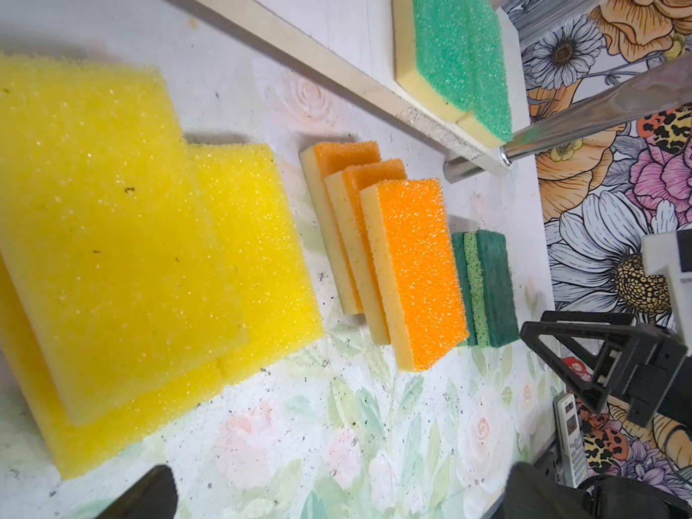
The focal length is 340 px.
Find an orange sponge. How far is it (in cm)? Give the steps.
Pixel: (404, 209)
Opposite edges: (398, 180), (435, 362)
Size in pixels = √((435 − 398)² + (362 − 180)²) = 186 px
Physical size ≈ 11.3 cm
Depth = focal length × physical size / size in pixels = 340 × 11.3 / 186 = 20.7 cm
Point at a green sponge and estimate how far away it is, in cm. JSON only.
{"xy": [488, 124], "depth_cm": 28.8}
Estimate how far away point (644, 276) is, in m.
0.609
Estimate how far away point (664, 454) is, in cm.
60.4
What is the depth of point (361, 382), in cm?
26.5
